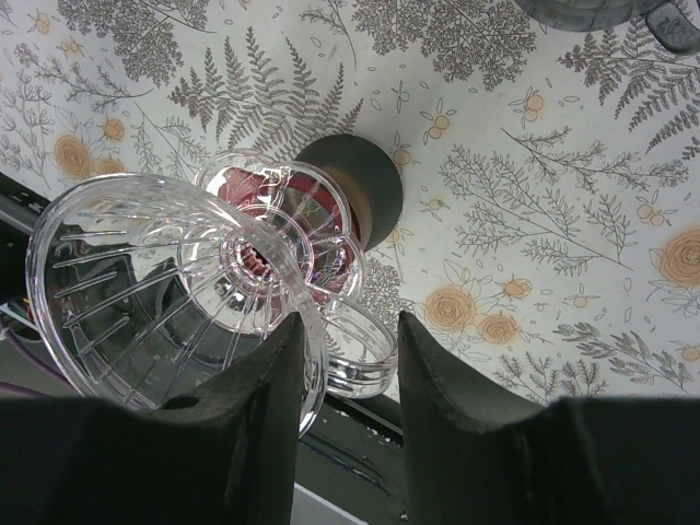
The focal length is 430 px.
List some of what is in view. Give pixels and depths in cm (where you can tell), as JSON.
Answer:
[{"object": "dark server", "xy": [357, 182], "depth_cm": 27.7}, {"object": "clear dripper", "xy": [164, 295]}]

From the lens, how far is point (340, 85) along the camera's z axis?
30.5cm

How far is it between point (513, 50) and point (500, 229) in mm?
119

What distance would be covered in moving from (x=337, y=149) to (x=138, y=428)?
27.7cm

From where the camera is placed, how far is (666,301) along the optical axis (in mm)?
307

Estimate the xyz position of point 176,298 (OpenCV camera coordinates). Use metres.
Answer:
(-0.078, 0.014, 0.187)

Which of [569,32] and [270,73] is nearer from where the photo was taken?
[569,32]

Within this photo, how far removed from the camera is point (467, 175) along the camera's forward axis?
1.009 ft

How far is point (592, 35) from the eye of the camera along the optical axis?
25.9cm

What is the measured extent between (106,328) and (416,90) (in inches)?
9.42

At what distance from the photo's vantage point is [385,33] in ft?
0.937

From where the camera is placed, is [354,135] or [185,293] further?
[354,135]

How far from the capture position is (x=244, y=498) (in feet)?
0.219

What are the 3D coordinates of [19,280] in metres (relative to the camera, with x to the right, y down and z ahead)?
(-0.336, 0.013, 0.425)

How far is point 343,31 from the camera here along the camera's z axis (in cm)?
29.1

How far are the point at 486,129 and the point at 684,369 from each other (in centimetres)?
23.7

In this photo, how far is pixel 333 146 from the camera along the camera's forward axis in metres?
0.303

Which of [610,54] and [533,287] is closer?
[610,54]
